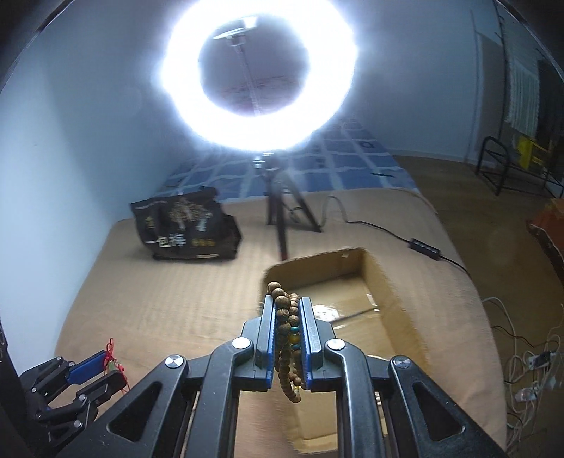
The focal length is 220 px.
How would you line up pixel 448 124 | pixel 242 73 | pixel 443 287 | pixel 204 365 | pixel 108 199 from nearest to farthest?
1. pixel 204 365
2. pixel 242 73
3. pixel 443 287
4. pixel 108 199
5. pixel 448 124

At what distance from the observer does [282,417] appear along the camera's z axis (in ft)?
0.711

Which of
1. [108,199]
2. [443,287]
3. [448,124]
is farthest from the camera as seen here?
[448,124]

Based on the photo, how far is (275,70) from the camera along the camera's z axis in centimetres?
21.8

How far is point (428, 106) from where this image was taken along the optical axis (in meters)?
1.119

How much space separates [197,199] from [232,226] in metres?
0.091

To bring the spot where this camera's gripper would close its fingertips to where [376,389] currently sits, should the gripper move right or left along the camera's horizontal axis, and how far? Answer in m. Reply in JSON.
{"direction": "right", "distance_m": 0.034}

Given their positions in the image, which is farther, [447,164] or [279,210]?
[447,164]

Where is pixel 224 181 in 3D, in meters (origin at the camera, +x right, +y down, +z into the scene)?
(-0.212, -0.225, 0.725)

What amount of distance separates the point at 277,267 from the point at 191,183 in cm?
64.1

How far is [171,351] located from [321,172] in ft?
2.132

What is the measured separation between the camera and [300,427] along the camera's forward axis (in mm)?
199

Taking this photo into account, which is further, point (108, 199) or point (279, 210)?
point (108, 199)

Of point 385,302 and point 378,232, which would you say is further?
point 378,232

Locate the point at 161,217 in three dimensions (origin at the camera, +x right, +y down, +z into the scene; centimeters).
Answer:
(-25.8, -5.8, 40.3)

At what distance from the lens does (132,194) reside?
682 mm

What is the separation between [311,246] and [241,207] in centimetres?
23.7

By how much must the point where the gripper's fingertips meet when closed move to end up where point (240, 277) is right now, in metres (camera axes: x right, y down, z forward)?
(-0.083, 0.024, 0.271)

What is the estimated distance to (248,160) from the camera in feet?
2.742

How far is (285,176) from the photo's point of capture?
360 mm

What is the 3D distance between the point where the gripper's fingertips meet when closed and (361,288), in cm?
24.6

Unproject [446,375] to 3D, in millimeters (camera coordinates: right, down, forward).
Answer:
(239, 191, 206)

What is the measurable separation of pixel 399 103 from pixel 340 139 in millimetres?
815

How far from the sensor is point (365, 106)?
4.023ft

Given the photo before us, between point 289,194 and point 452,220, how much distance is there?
36.87 inches

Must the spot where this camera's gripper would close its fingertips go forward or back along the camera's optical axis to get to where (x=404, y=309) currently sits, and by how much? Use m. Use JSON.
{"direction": "forward", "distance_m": 0.112}

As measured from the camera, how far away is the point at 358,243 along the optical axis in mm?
421
